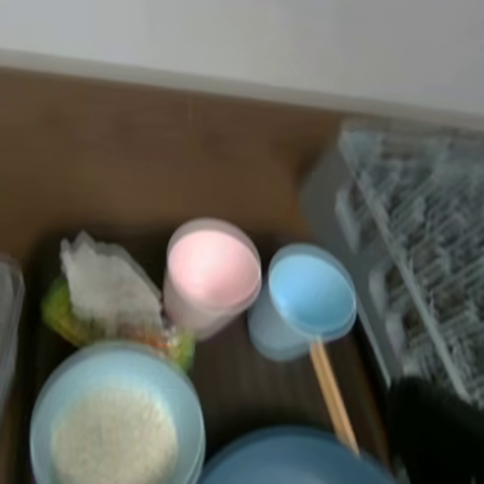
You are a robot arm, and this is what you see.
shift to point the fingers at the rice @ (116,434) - left 53 millimeters and down 204 millimeters
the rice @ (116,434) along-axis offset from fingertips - 162 millimeters
